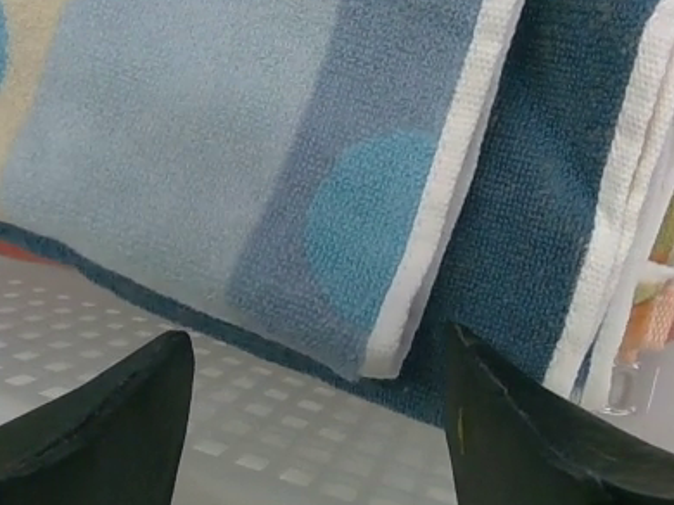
(1) depth of the spot at (453,336)
Measure in cm. Tell me briefly.
Solution: 13.5 cm or so.
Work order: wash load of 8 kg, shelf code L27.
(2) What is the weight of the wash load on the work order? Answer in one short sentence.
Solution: The wash load weighs 8 kg.
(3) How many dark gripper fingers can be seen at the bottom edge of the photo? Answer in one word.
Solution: Two
(4) How far off is the navy towel at (543,130) from whoever took this picture? Measure in cm. Tell me briefly.
Solution: Estimated at 13.9 cm.
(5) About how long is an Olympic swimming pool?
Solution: 50 metres
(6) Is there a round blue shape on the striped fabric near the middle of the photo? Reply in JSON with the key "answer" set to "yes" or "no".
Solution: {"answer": "yes"}
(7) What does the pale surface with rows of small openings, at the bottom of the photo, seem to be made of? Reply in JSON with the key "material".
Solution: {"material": "plastic"}
